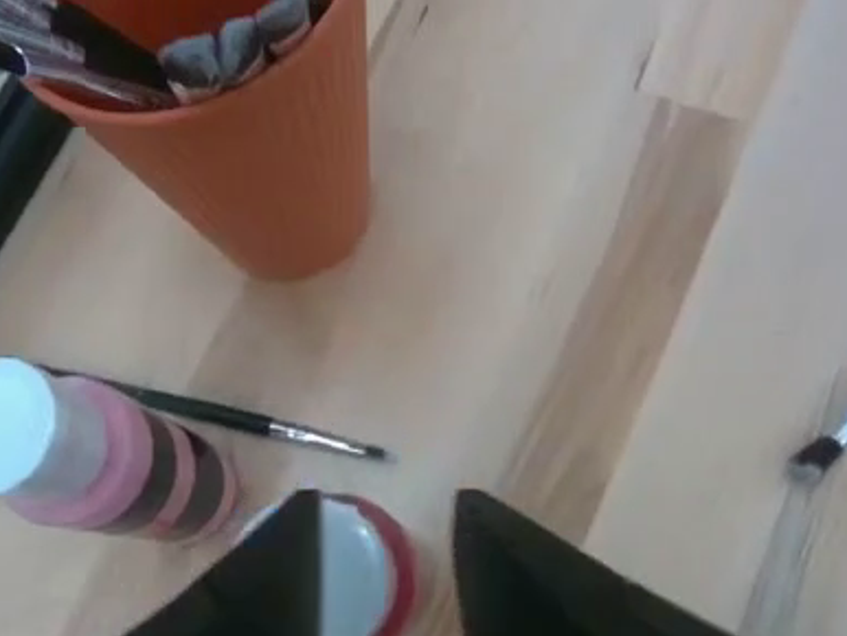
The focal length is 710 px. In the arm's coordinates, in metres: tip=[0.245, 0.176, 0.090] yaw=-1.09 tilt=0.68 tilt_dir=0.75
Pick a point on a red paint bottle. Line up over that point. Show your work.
Red paint bottle: at (360, 584)
Spot straight below the gripper: (448, 559)
Error right in the picture ≈ -0.006 m
Error up in the picture ≈ -0.010 m
Picture right, in the arm's axes = (cos(yaw), sin(yaw)) = (cos(-1.09), sin(-1.09)) = (0.462, -0.887)
Picture up, in the arm's axes = (-sin(yaw), cos(yaw)) = (0.887, 0.462)
Move = error right × picture right + error up × picture up = -0.006 × (0.462, -0.887) + (-0.010) × (0.887, 0.462) = (-0.012, 0.001) m
New position = tip + move = (0.245, 0.176) + (-0.012, 0.001) = (0.233, 0.177) m
Length of the move = √((-0.012)² + 0.001²) = 0.012 m
Lined up to begin with (within 0.02 m)? 0.012 < 0.02, so yes
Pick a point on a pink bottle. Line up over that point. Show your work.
Pink bottle: at (80, 446)
Spot straight below the gripper: (448, 559)
Error right in the picture ≈ -0.062 m
Error up in the picture ≈ 0.017 m
Picture right, in the arm's axes = (cos(yaw), sin(yaw)) = (cos(-1.09), sin(-1.09)) = (0.462, -0.887)
Picture up, in the arm's axes = (-sin(yaw), cos(yaw)) = (0.887, 0.462)
Move = error right × picture right + error up × picture up = -0.062 × (0.462, -0.887) + 0.017 × (0.887, 0.462) = (-0.014, 0.063) m
New position = tip + move = (0.245, 0.176) + (-0.014, 0.063) = (0.231, 0.239) m
Length of the move = √((-0.014)² + 0.063²) = 0.065 m
Lined up to begin with (within 0.02 m)? 0.065 ≥ 0.02, so no
